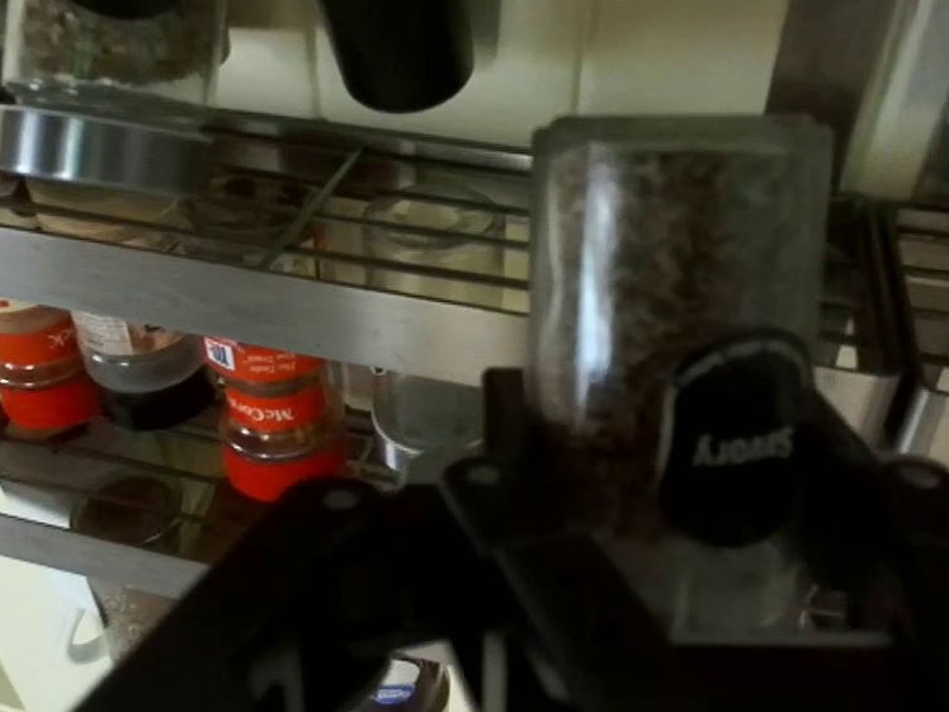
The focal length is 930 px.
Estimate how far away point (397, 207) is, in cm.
26.9
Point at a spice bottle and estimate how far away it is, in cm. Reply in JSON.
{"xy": [281, 416], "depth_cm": 30.8}
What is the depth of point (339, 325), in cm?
23.2
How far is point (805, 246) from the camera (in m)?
0.130
